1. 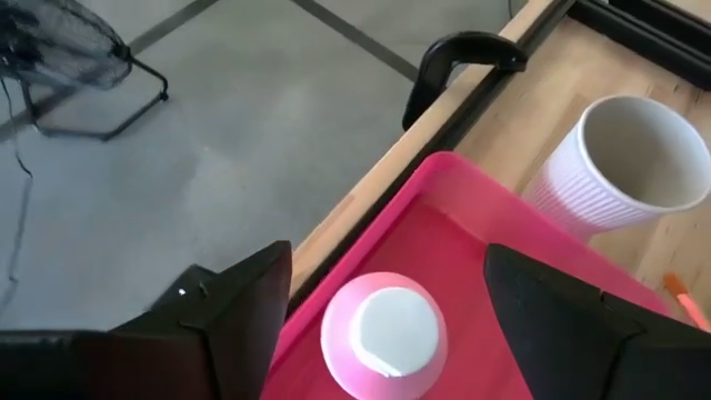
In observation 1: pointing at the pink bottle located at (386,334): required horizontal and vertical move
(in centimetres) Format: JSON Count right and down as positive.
{"right_cm": -0.1, "down_cm": 2.0}
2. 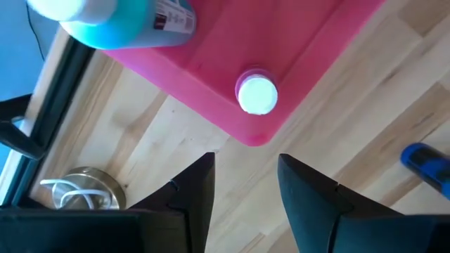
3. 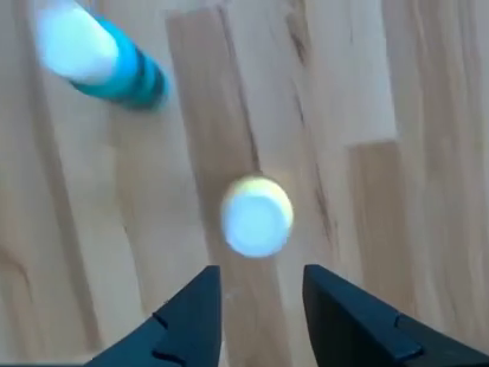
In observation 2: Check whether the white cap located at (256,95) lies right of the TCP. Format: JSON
{"estimate": true}
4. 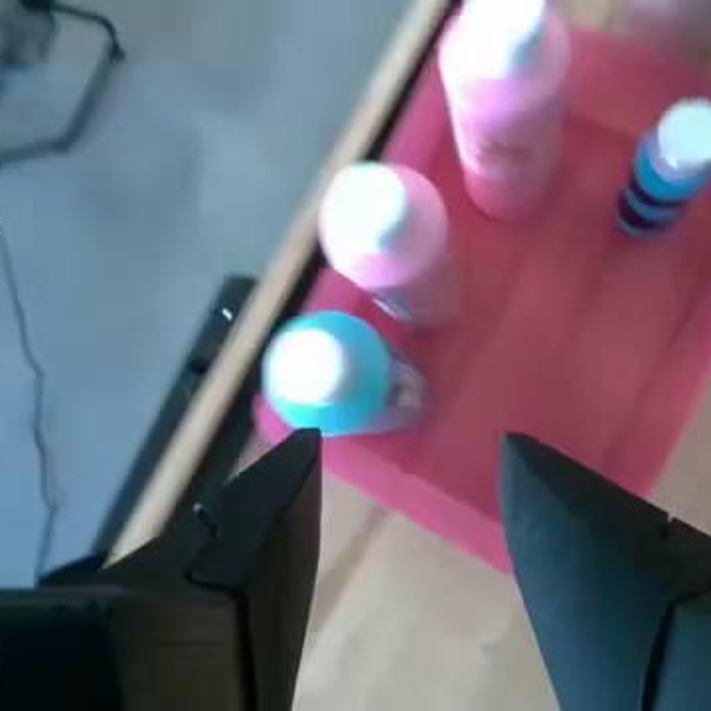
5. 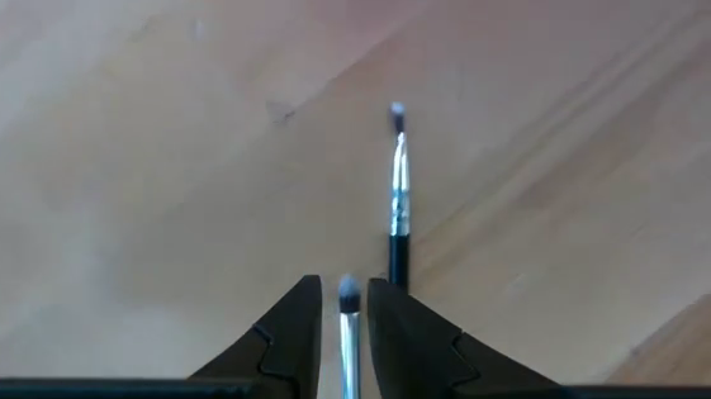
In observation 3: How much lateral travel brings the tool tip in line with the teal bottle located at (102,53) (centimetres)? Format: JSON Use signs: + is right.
{"right_cm": -6.4}
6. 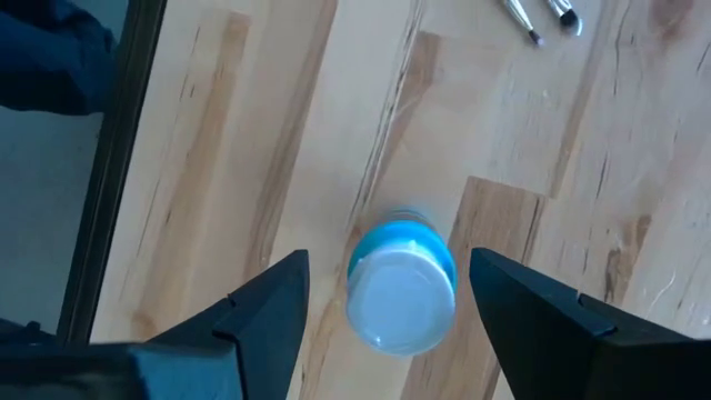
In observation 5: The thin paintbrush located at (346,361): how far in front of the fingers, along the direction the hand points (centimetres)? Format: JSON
{"estimate_cm": 1.6}
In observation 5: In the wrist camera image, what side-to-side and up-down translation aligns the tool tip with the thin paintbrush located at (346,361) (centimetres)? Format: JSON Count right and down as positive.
{"right_cm": 0.3, "down_cm": 3.1}
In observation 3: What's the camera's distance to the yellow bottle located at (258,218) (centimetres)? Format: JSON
{"estimate_cm": 15.2}
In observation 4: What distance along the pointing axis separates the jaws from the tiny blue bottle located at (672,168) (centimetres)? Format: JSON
{"estimate_cm": 18.2}
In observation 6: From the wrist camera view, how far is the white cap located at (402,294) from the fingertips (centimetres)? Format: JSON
{"estimate_cm": 2.4}
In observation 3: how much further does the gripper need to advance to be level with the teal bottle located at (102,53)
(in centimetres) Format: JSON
{"estimate_cm": 7.2}
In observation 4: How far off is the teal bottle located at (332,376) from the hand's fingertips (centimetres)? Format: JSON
{"estimate_cm": 11.5}
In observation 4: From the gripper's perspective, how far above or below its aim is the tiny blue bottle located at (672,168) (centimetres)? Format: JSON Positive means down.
{"down_cm": -4.0}
